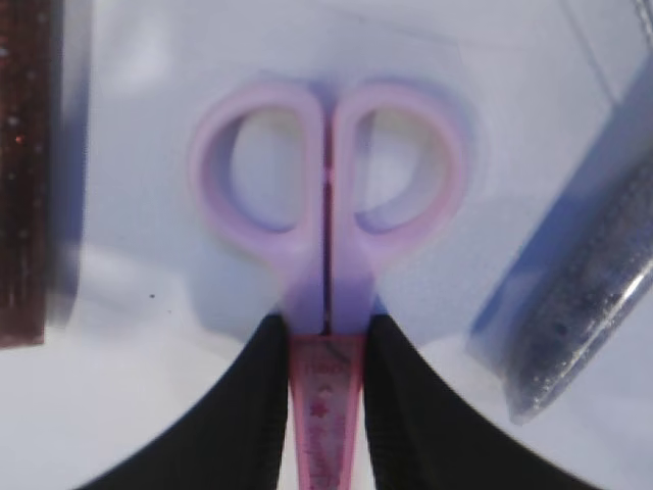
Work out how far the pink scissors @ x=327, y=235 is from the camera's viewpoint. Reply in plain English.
From the viewpoint of this photo, the pink scissors @ x=327, y=235 is 10.4 cm away.
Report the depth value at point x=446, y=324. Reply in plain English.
The estimated depth of point x=446, y=324 from the camera is 11.8 cm.
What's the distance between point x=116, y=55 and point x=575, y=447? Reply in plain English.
distance from point x=116, y=55 to point x=575, y=447 is roughly 14.7 cm
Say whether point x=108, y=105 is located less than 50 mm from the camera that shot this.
no
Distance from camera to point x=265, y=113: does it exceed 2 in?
yes
